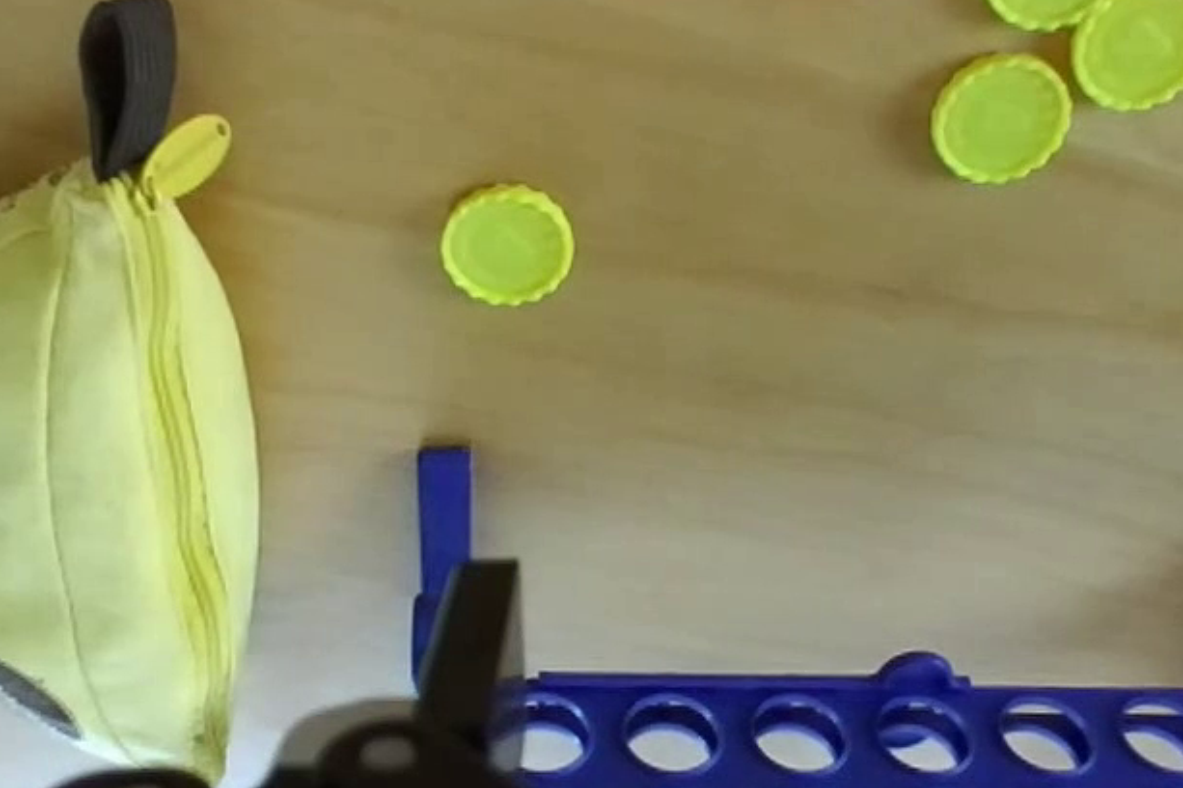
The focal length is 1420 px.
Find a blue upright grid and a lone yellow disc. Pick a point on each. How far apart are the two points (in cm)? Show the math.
Blue upright grid: pixel (873, 787), depth ~ 36.9 cm
Lone yellow disc: pixel (504, 244), depth ~ 34.9 cm
Gap in the image plane ~ 16.8 cm
Depth gap = 36.9 - 34.9 = 2.0 cm
Total distance = sqrt(gap in the image plane**2 + depth gap**2) = sqrt(16.8**2 + 2.0**2) = 16.9 cm
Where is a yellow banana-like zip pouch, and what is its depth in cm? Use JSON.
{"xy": [56, 462], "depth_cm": 33.4}
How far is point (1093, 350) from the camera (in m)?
0.39
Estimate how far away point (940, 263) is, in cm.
36.5
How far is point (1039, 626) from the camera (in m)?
0.46
